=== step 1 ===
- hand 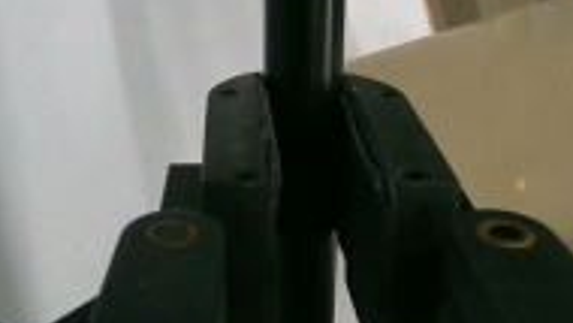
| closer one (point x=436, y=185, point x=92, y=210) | point x=436, y=185 |
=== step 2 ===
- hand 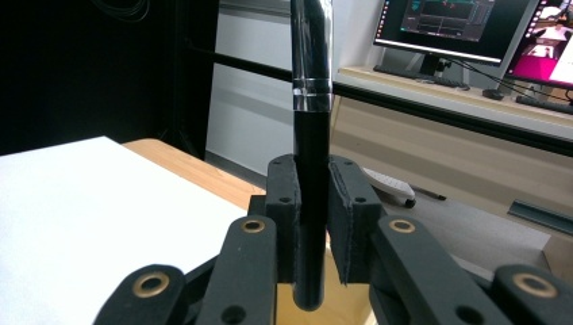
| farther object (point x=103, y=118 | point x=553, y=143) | point x=103, y=118 |
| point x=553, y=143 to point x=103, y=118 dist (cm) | 159.9 |
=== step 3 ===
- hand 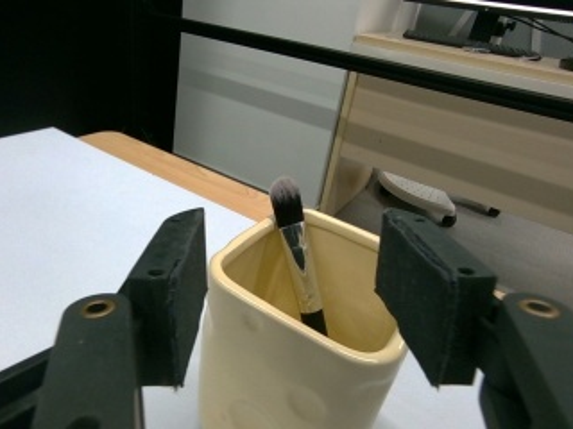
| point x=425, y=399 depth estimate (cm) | 24.7 |
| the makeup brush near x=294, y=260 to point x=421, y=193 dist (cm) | 172.8 |
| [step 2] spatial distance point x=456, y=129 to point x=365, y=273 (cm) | 126.2 |
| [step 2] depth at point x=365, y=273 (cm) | 7.9 |
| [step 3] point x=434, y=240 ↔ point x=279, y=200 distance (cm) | 10.8 |
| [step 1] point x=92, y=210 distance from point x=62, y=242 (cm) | 1.2 |
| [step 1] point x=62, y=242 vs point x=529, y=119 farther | point x=529, y=119 |
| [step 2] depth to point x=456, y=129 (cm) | 115.1 |
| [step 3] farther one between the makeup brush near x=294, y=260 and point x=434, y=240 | makeup brush near x=294, y=260 |
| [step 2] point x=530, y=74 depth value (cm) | 127.5 |
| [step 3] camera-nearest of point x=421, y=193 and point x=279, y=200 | point x=279, y=200 |
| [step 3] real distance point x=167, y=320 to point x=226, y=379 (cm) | 10.7 |
